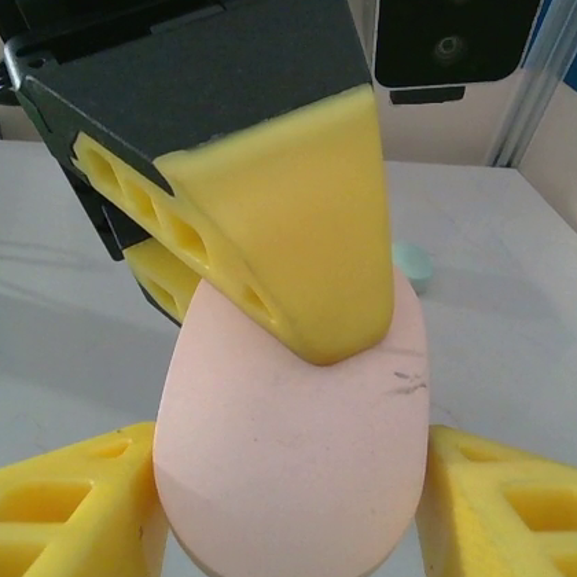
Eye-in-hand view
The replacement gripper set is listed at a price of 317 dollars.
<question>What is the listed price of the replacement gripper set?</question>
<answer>317 dollars</answer>
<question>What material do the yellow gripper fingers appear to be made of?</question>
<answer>Flexible plastic or rubber</answer>
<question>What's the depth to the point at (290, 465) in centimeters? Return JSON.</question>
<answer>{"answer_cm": 7}</answer>
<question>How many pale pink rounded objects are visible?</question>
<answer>One</answer>
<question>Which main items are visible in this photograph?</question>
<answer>Robot grippers, a pink rounded object, a pale green object and a table</answer>
